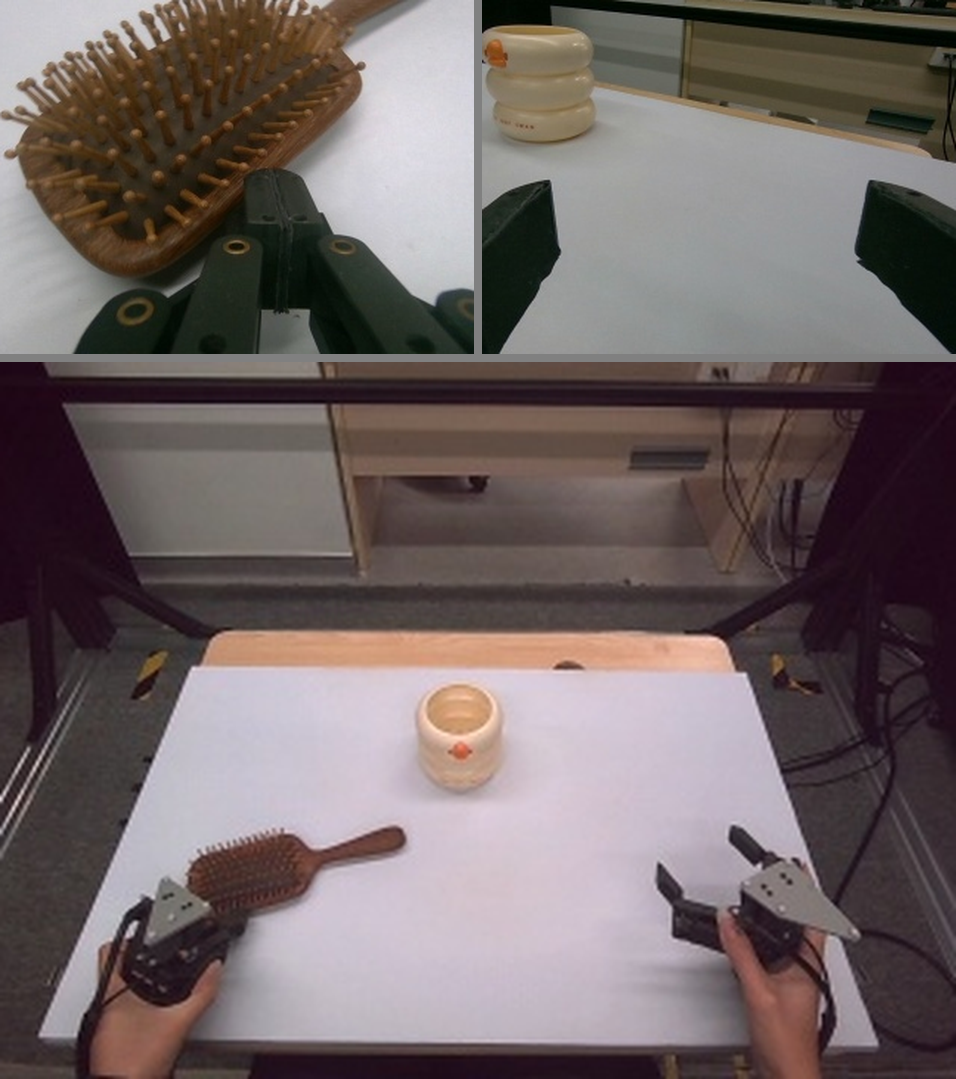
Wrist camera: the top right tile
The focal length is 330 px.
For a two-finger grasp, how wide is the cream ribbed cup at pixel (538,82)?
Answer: 9.8 cm, roughly.
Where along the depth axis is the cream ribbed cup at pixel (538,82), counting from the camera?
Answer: Estimated at 29.8 cm.
